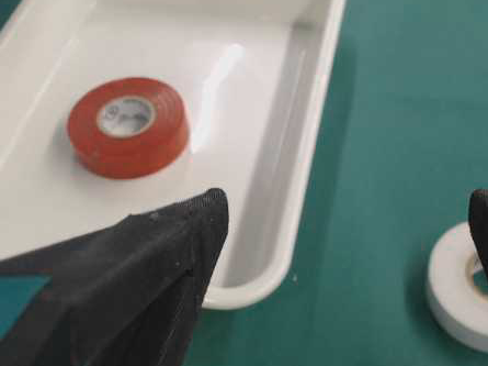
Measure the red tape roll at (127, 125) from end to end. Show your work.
True span ≈ 7.1 cm
Edge pixels: (70, 140), (185, 117)
Span in the image = √((185 − 70)² + (140 − 117)²) = 117 px
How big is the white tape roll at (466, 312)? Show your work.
True span ≈ 6.3 cm
Edge pixels: (440, 240), (477, 349)
Span in the image = √((477 − 440)² + (349 − 240)²) = 115 px
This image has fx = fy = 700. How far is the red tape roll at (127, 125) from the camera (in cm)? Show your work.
Distance = focal length × true span / span in the image = 700 × 7.1 / 117 = 42.5 cm
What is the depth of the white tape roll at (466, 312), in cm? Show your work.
Distance = focal length × true span / span in the image = 700 × 6.3 / 115 = 38.3 cm
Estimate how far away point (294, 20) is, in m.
0.534
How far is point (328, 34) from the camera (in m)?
0.466
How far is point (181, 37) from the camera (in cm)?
52.0
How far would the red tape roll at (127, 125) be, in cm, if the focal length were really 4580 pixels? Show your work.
Distance = focal length × true span / span in the image = 4580 × 7.1 / 117 = 277.9 cm
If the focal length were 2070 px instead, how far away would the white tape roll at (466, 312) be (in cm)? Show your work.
Distance = focal length × true span / span in the image = 2070 × 6.3 / 115 = 113.4 cm
